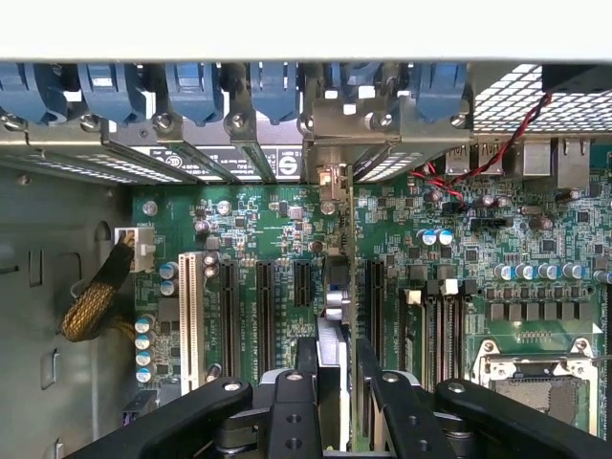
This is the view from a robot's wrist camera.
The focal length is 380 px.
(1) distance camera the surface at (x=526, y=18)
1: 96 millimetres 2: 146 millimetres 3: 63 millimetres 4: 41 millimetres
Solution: 3
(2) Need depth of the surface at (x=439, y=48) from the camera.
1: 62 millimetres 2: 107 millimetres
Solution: 1
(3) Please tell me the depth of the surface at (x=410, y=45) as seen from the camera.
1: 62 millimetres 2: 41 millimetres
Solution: 1
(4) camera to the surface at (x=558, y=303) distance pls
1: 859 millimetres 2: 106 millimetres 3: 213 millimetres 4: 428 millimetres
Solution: 3
